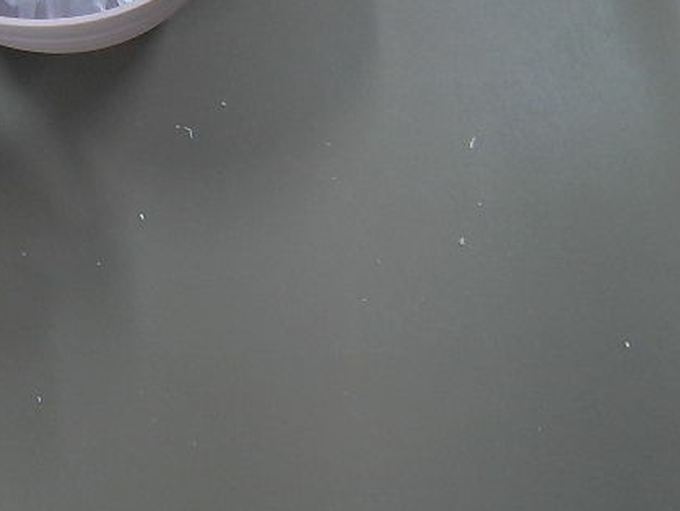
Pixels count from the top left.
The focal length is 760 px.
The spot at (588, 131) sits 47.0 centimeters from the camera.
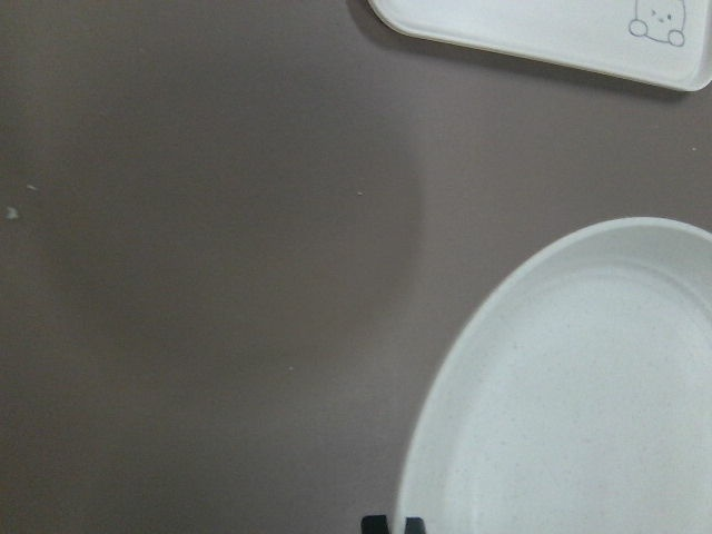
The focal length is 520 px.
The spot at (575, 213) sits 38.2 centimeters from the camera.
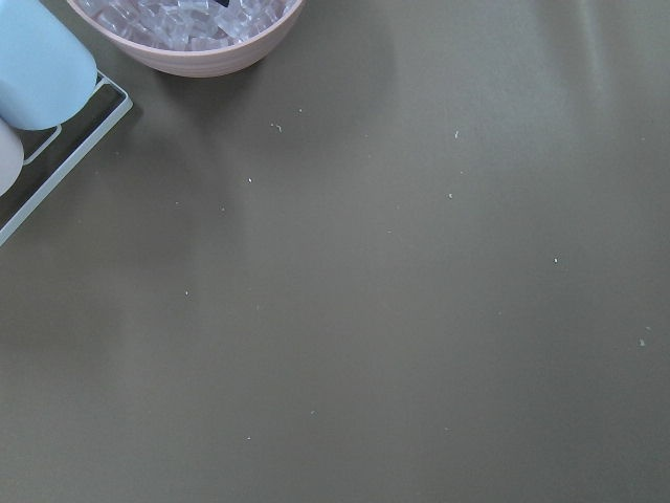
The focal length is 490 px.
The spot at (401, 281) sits 42.8 centimeters from the camera.
